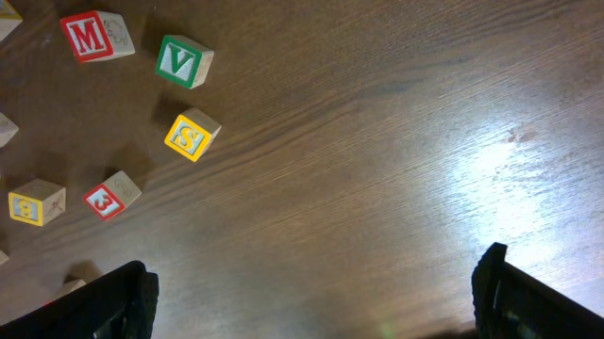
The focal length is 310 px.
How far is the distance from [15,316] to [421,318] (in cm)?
50.9

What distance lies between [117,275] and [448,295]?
36.9 cm

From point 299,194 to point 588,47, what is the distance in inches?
10.48

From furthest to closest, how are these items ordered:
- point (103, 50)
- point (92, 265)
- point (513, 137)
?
point (92, 265)
point (513, 137)
point (103, 50)

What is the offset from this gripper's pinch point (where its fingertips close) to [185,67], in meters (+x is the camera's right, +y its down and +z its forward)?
(-0.085, -0.111, 0.134)

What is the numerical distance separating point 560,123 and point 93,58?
38.8 cm

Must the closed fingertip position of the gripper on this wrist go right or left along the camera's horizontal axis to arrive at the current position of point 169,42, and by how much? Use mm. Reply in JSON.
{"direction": "left", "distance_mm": 95}

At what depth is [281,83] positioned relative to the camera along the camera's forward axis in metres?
0.260

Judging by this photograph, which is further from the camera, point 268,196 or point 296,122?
point 268,196

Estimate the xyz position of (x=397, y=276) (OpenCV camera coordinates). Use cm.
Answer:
(11.0, 12.0, 34.0)

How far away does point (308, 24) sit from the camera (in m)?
0.242

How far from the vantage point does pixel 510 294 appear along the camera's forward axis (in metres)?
0.077

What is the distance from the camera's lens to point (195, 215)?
1.039 feet

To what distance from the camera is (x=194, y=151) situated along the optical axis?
0.837 ft

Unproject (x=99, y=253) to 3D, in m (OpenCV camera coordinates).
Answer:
(-0.225, 0.096, 0.343)

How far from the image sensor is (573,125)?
0.266 metres

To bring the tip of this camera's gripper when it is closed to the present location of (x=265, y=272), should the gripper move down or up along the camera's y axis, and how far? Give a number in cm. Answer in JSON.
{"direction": "down", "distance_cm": 8.2}

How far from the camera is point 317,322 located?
37.4 centimetres

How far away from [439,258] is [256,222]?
0.657 ft

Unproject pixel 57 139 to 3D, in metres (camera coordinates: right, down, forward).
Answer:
(-0.231, -0.028, 0.289)

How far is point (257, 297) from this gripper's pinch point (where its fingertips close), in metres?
0.294

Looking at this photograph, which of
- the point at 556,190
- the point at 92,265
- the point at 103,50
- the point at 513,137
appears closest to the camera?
the point at 103,50

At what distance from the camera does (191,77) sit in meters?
0.232

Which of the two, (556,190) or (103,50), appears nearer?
(103,50)

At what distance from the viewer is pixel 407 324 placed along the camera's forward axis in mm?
371

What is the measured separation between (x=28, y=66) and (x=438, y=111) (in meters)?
0.357

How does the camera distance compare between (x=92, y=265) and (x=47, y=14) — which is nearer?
(x=47, y=14)
